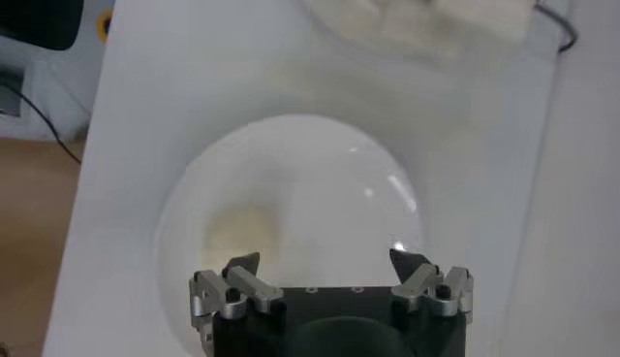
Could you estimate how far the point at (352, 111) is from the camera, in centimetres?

The z-distance from the camera to the point at (352, 111) is 39.8 cm.

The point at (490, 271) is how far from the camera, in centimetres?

The point at (490, 271) is at a depth of 47.0 cm.

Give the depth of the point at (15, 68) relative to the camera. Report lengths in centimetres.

In this image, the depth of the point at (15, 68) is roughly 70.8 cm.

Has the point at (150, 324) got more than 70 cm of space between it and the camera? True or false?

False

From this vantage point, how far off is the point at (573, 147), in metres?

The depth of the point at (573, 147) is 0.448 m.

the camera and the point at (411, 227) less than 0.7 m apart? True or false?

True

